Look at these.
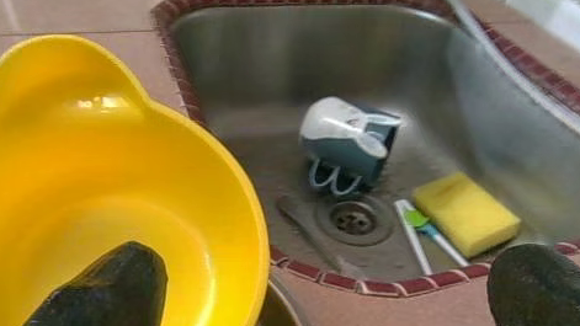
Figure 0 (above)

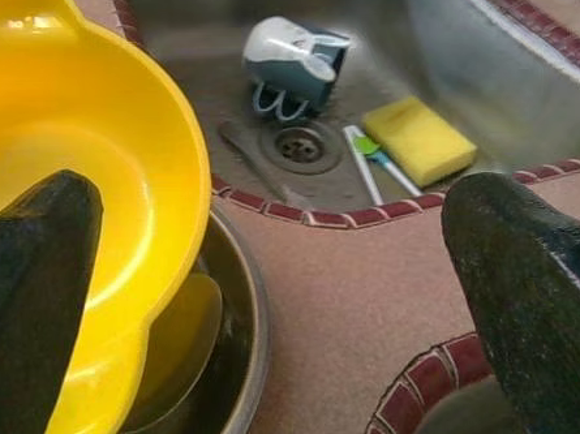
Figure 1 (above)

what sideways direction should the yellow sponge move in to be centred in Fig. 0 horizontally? left
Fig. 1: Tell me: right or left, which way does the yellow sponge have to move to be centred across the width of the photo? left
